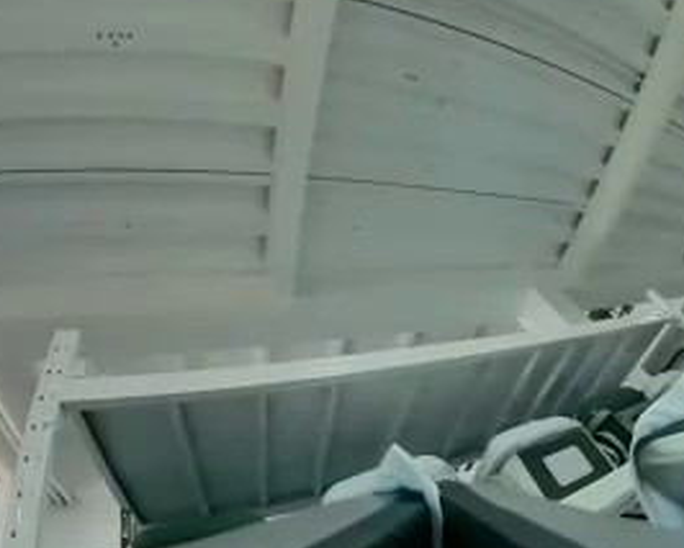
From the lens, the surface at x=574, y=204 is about 83 inches away.
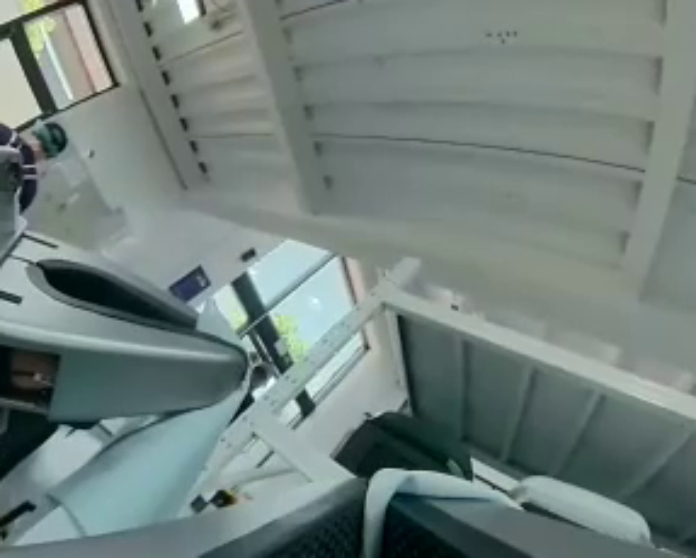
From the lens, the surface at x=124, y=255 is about 129 inches away.
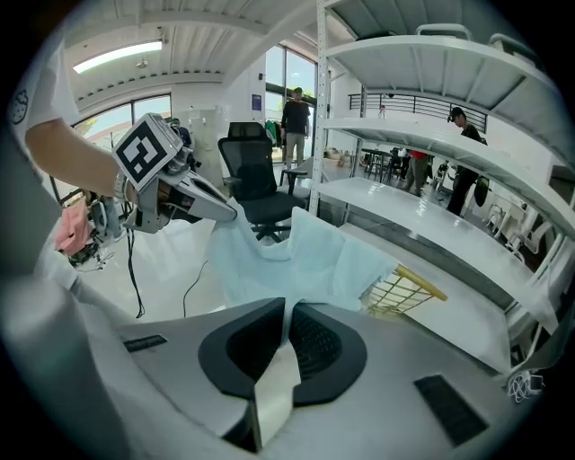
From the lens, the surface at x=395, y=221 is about 20 inches away.
